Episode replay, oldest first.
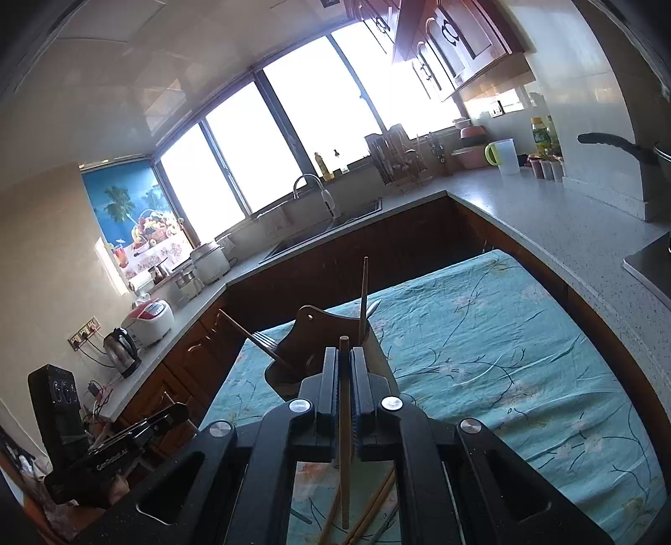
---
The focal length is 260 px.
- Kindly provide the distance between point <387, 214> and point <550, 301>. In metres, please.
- 0.94 meters.
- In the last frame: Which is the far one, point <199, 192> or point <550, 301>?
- Point <199, 192>.
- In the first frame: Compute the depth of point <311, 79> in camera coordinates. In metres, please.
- 1.28 meters.
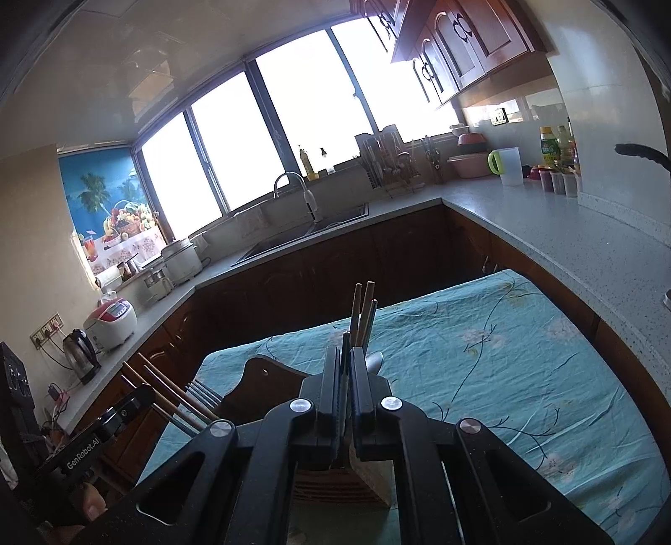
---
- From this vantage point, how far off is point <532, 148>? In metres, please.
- 0.80 meters.
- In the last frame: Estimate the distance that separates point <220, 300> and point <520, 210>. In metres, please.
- 1.44 meters.
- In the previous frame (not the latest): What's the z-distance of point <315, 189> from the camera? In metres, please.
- 1.59 meters.
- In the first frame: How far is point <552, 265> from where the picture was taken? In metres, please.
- 0.34 meters.
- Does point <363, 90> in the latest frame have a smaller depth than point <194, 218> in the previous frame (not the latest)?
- Yep.
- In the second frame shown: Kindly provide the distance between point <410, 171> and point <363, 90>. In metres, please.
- 0.62 meters.
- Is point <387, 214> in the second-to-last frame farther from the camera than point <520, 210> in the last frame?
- Yep.
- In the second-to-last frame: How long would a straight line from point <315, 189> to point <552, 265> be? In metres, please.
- 1.48 meters.
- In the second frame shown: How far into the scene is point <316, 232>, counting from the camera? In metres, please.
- 1.20 meters.
